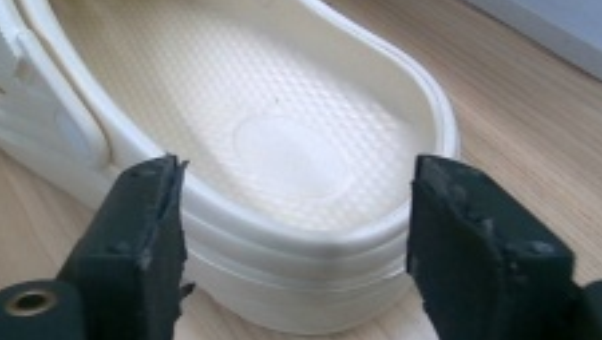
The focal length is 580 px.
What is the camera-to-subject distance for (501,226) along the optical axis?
0.079 meters

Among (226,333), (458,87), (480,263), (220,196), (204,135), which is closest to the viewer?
(480,263)

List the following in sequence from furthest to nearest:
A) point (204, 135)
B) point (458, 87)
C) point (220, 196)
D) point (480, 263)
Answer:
point (458, 87)
point (204, 135)
point (220, 196)
point (480, 263)

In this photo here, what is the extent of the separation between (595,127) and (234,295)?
0.144 m

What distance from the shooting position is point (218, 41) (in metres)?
0.219

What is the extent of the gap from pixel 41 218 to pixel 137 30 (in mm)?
82

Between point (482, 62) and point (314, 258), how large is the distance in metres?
0.130

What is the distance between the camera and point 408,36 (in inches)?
9.72

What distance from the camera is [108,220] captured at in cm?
7.8

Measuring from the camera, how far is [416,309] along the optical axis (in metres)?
0.184

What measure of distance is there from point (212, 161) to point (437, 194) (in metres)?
0.120

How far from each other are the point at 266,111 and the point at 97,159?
2.79 inches

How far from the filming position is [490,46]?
0.789ft

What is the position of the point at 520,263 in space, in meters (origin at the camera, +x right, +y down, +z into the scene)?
(0.026, 0.011, 0.073)

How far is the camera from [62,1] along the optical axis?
231mm

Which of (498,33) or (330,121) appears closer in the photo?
(330,121)

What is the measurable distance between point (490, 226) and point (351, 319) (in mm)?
101

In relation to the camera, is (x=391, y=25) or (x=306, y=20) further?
(x=391, y=25)

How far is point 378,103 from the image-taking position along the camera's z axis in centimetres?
19.7

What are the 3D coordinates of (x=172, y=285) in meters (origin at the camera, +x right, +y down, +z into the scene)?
(-0.019, 0.017, 0.085)

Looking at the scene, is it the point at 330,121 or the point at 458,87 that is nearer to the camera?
the point at 330,121

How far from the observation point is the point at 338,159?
19.3 cm

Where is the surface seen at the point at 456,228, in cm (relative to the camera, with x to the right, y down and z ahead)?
(2.2, 0.8, 8.5)
